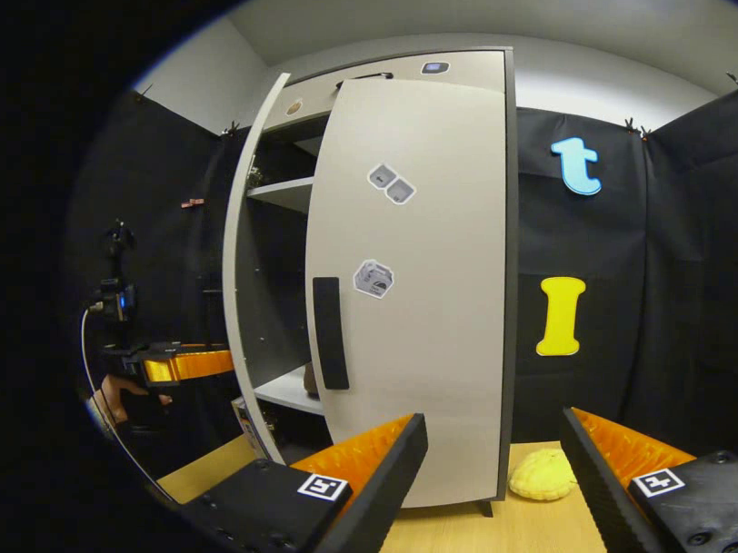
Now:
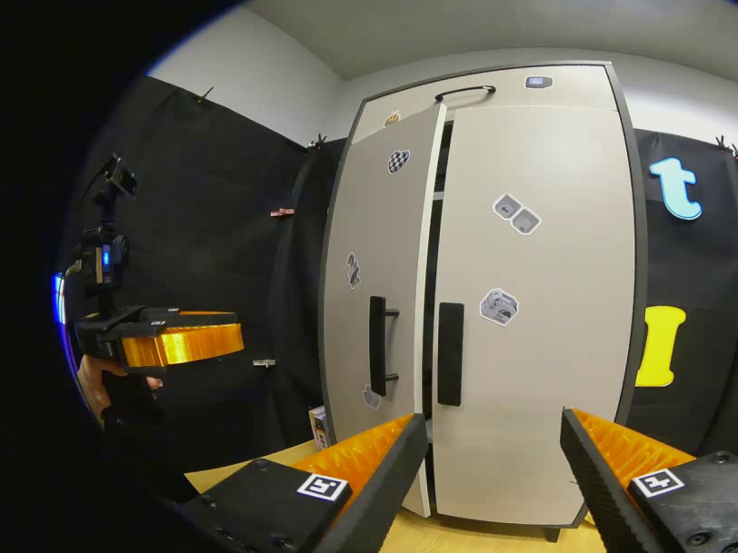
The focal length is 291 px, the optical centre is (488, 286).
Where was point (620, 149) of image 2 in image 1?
[500, 126]
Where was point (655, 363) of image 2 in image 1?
[559, 333]
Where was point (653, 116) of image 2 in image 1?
[562, 99]
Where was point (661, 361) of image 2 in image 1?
[564, 331]
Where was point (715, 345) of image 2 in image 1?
[619, 314]
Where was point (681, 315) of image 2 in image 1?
[580, 285]
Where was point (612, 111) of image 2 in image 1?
[499, 92]
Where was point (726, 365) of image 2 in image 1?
[633, 333]
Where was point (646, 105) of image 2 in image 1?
[558, 89]
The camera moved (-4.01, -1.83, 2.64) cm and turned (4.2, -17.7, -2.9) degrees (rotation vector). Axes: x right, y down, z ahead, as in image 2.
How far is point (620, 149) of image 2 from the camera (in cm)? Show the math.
Match in image 1: (500, 126)
Lens distortion: too large to triangulate
Depth ≈ 34.1 cm
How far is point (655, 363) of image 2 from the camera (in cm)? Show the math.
Match in image 1: (559, 333)
Lens distortion: too large to triangulate
Depth ≈ 84.7 cm
